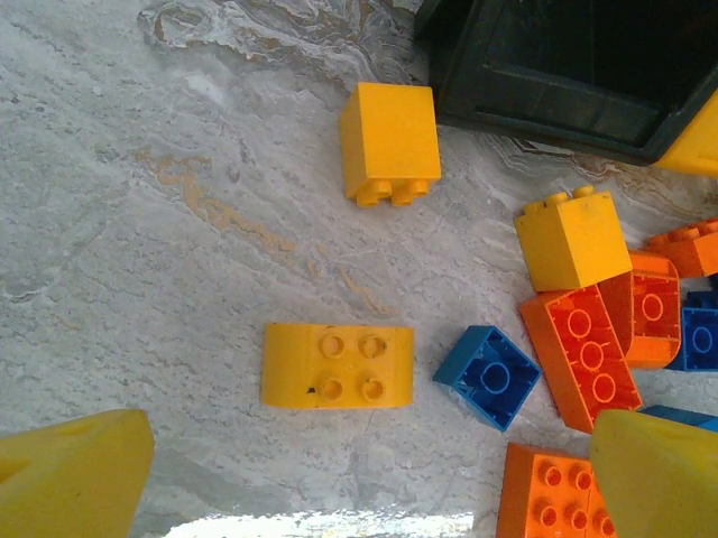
Question: From the camera, how far is the spot at pixel (x=266, y=104) in cm?
Answer: 18.9

Question: What's the 3D distance the yellow cube at (x=389, y=142) to the orange-red brick at (x=581, y=356) in cm?
Answer: 12.9

Question: Give an estimate of the distance between the flat yellow brick at (x=337, y=363) and the spot at pixel (x=499, y=397). [cm]
Answer: 7.6

Question: How far back from the lens is the blue brick at (x=487, y=376) in cm?
Answer: 19.0

Question: Assess if the spot at pixel (x=2, y=174) is at a larger distance from the camera than the orange-red brick at (x=581, y=356). Return a boolean.
Answer: false

Question: What distance is there between the black bin at (x=539, y=79) and the blue brick at (x=487, y=376) in cm?
Answer: 12.6

